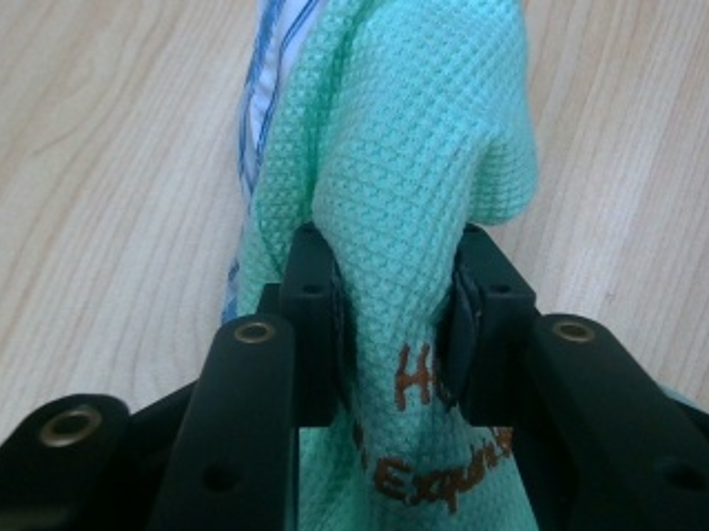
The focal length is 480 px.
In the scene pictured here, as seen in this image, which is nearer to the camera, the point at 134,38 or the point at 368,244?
the point at 368,244

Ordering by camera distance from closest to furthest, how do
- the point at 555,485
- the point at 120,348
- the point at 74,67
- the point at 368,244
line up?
the point at 555,485 → the point at 368,244 → the point at 120,348 → the point at 74,67

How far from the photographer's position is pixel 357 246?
0.291 ft

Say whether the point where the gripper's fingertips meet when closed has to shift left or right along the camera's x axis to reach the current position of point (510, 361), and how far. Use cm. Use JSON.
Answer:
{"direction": "right", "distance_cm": 1.7}

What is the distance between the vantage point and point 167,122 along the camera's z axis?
16.7 centimetres

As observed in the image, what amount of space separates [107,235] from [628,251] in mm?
169

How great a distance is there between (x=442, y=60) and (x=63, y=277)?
138 millimetres

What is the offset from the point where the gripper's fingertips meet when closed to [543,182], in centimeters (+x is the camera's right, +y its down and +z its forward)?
(5.2, -2.9, 4.5)

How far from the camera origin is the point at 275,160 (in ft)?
0.338

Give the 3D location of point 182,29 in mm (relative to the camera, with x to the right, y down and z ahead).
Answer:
(-63, -87, 175)

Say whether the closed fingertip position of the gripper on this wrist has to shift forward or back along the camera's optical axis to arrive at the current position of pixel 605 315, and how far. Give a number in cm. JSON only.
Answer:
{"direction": "forward", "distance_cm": 3.4}

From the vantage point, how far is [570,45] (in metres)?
0.167

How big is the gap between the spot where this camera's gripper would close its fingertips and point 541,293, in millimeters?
61

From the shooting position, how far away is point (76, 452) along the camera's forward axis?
2.21 inches

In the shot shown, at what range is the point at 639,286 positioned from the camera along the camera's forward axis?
0.484 feet

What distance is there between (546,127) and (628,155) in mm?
28

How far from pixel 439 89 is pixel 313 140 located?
29 mm

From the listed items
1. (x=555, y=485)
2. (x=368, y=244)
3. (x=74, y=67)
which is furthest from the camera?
(x=74, y=67)

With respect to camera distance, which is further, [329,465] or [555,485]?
[329,465]

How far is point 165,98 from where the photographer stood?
16.9 cm

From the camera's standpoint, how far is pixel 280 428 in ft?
0.188

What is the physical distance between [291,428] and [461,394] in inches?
1.52

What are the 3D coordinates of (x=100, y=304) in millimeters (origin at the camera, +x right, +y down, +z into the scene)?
(-82, 13, 154)

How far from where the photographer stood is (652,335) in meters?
0.144

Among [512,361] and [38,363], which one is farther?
[38,363]

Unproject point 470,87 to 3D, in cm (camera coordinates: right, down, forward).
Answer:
(2.1, -3.3, 8.8)
